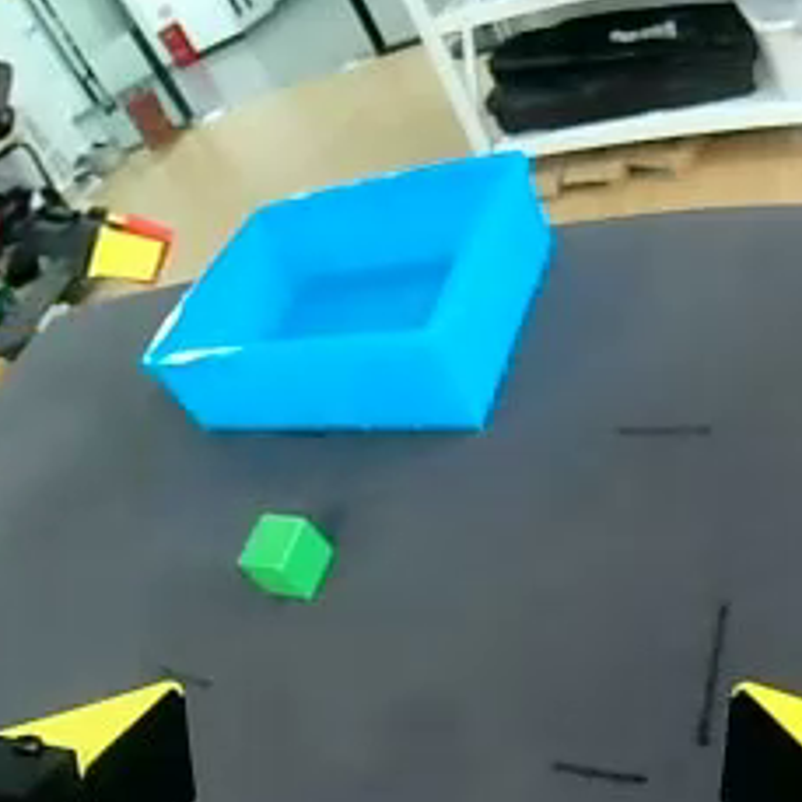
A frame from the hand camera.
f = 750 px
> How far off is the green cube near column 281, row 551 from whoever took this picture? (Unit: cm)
Around 35.0cm
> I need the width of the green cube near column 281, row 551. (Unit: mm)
Around 42mm
